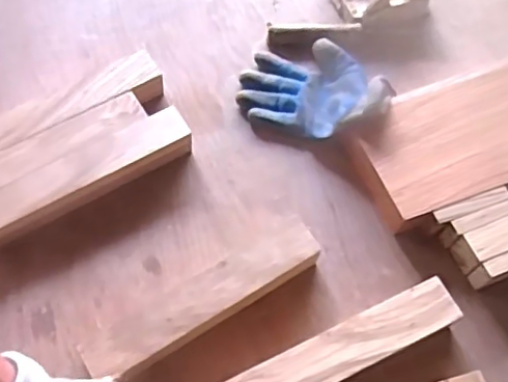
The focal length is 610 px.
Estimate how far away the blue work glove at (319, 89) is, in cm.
72.4
